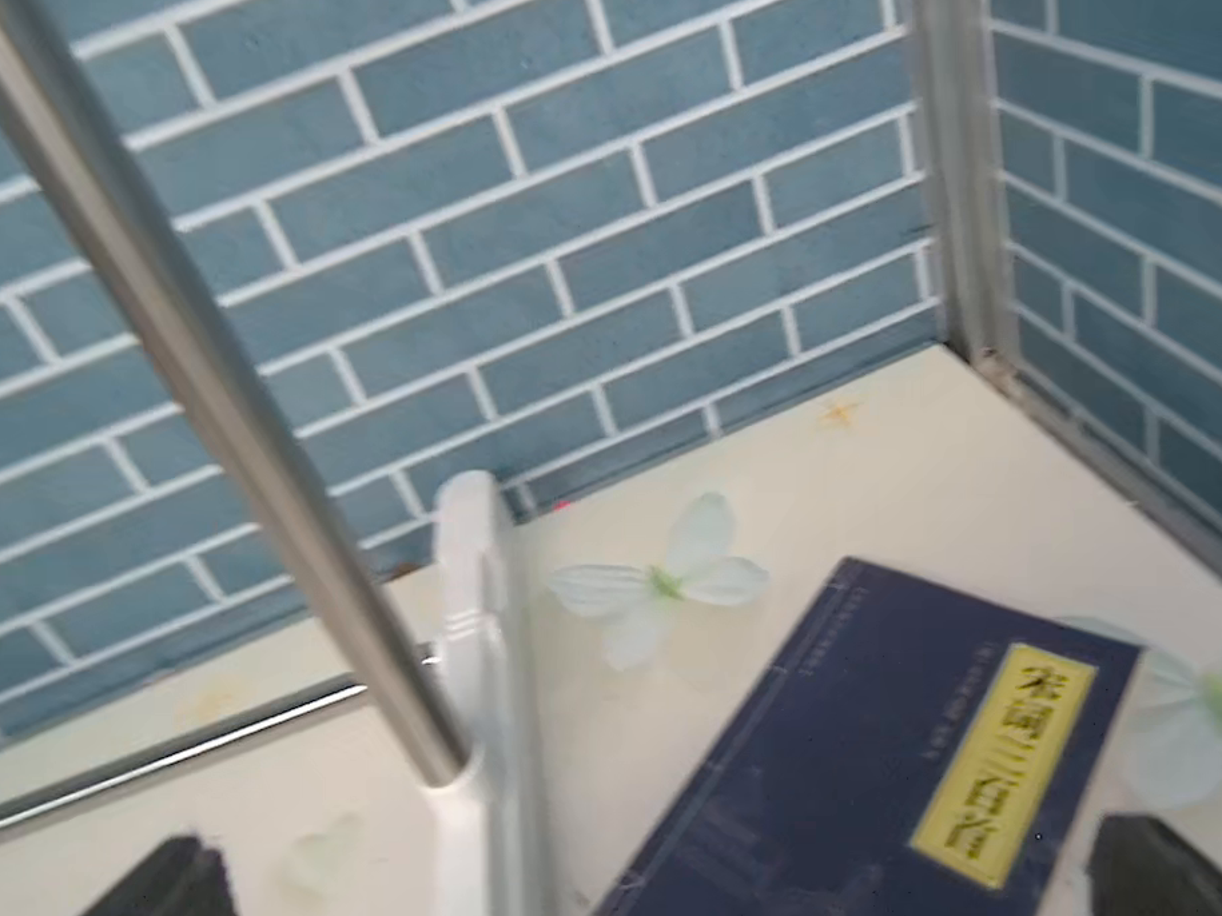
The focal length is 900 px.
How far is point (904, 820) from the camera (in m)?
0.33
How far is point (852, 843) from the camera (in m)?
0.32
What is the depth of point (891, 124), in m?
0.53
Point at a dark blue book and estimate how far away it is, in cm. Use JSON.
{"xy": [854, 839], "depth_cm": 32.6}
